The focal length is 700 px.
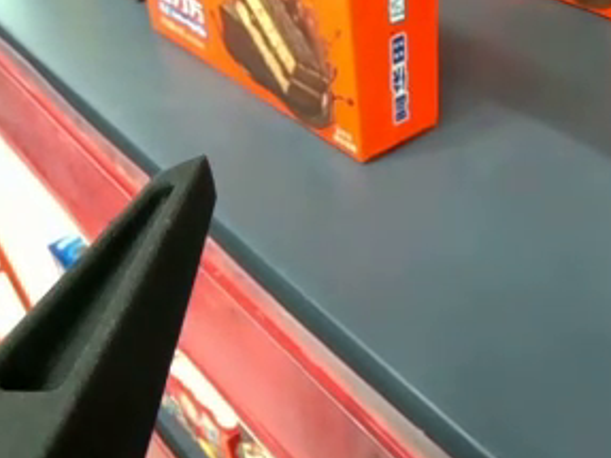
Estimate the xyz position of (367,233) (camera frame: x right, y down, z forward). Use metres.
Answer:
(0.023, 0.002, 0.257)

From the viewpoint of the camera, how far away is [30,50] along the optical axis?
1.247ft

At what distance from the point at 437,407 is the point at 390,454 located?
1.9 cm

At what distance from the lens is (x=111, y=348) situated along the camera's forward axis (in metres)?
0.089

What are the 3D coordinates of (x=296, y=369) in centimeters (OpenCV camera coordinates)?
(-0.2, 4.4, 22.4)

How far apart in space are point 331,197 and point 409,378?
88 mm

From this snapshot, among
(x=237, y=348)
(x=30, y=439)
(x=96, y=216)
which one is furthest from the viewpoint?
(x=96, y=216)

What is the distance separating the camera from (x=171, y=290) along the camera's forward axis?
10.9 cm

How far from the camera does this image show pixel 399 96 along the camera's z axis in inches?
10.82

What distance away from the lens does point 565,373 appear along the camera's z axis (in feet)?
0.668

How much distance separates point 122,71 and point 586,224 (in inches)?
9.08

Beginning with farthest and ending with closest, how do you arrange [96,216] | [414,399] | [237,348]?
[96,216] → [237,348] → [414,399]

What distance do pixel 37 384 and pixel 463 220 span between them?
19.1 centimetres

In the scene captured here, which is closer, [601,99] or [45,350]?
[45,350]

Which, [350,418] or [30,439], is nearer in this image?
[30,439]

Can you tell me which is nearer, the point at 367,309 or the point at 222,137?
the point at 367,309

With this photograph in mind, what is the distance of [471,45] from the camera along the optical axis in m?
0.352

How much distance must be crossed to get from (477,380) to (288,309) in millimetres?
70

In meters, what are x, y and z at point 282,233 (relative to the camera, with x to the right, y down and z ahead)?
(-0.007, 0.001, 0.261)

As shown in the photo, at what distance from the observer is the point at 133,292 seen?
0.314 feet

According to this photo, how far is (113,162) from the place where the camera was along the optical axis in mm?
297

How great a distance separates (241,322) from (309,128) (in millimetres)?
96

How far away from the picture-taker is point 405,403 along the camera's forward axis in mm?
205
